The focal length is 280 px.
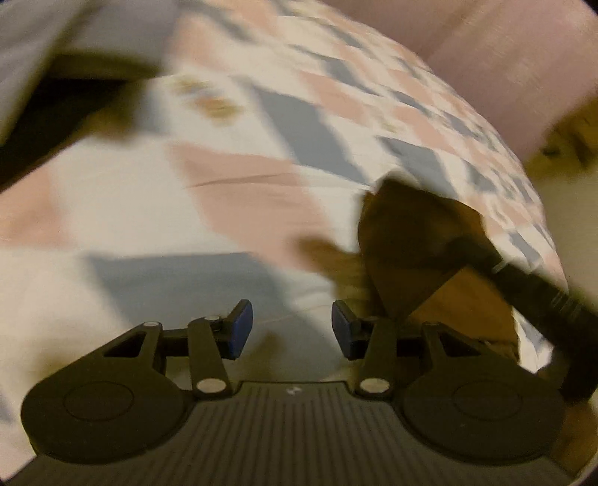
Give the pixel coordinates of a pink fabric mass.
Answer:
(523, 67)

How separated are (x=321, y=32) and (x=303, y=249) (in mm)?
594

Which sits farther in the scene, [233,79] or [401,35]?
[401,35]

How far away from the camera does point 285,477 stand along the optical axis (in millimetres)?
35

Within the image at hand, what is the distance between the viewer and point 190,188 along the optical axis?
23.1cm

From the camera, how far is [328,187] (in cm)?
32.6

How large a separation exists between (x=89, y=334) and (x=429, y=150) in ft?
1.989

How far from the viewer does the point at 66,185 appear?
148 millimetres

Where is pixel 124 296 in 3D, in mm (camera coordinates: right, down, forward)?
(-115, 38, 160)

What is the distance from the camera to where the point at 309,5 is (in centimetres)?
61.9

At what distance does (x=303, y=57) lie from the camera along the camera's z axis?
0.439 m

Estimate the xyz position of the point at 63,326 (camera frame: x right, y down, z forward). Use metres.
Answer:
(-0.148, 0.055, 0.125)

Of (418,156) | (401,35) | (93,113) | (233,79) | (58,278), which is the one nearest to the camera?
(58,278)

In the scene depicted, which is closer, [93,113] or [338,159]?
[93,113]

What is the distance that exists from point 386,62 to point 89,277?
0.861 metres

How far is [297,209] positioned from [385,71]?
23.52 inches

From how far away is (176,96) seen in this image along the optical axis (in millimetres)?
242

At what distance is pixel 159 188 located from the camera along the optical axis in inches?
8.22
